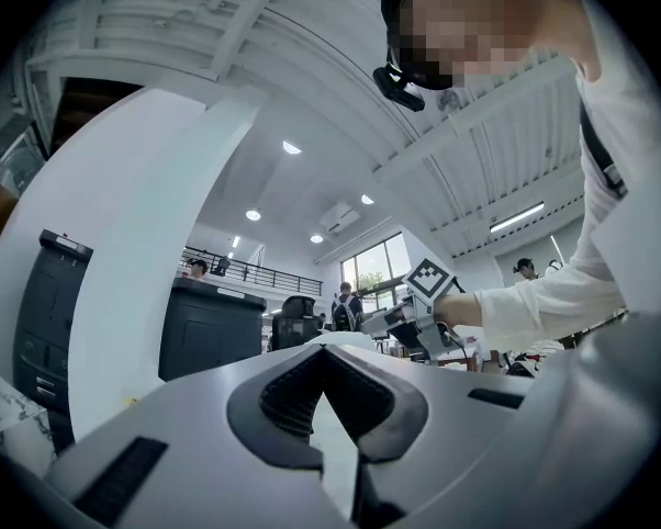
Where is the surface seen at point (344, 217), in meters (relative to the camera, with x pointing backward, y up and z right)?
(-6.167, 1.792, 0.529)

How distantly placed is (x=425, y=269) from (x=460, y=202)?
10.403ft

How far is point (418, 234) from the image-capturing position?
277.2 cm

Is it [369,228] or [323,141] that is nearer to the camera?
[323,141]

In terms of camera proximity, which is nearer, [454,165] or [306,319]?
[306,319]

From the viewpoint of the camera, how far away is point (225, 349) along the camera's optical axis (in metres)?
0.623

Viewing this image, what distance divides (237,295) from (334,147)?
1629mm

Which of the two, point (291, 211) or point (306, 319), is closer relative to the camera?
point (306, 319)

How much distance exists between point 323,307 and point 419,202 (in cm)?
606.1

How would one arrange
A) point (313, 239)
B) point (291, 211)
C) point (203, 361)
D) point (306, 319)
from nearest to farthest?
point (203, 361) < point (306, 319) < point (291, 211) < point (313, 239)

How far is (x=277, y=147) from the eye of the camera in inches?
166.35

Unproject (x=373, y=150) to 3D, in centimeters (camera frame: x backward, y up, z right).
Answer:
(-163.4, 130.0, 50.0)

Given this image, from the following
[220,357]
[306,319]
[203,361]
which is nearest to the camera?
[203,361]

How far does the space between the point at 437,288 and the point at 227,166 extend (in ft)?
21.531

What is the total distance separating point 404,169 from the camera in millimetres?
1657

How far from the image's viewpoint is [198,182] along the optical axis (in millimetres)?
475

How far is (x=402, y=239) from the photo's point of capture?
609.9 cm

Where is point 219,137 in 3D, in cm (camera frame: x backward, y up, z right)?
(-57.0, 60.0, -52.5)

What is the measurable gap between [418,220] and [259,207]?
5.877 meters

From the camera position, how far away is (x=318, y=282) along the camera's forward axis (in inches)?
333.57

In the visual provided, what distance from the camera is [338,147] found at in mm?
1505

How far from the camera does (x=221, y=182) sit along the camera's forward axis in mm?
5042

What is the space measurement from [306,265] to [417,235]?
20.471 feet
